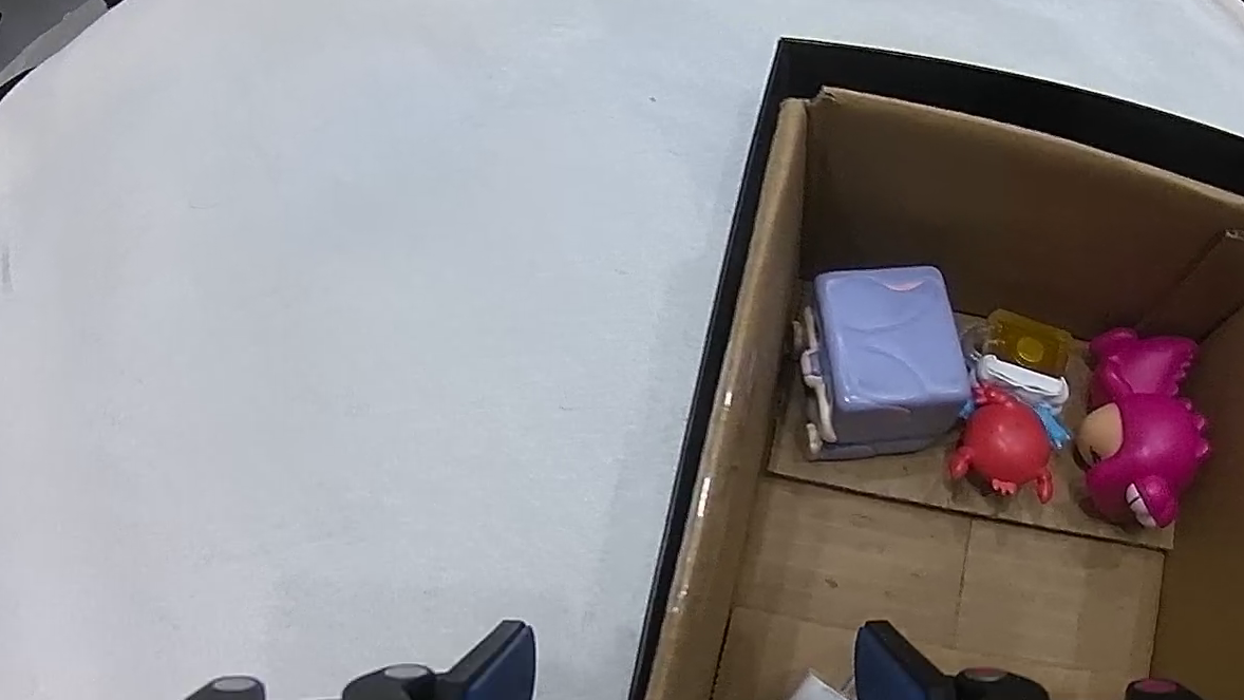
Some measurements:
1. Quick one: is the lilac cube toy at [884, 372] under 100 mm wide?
Yep.
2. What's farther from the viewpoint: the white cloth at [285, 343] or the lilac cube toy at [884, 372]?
The white cloth.
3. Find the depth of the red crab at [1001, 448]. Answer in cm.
~21.0 cm.
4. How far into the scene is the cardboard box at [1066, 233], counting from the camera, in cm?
~19.3 cm.
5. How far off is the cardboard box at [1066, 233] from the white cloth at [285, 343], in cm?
~27.9 cm.
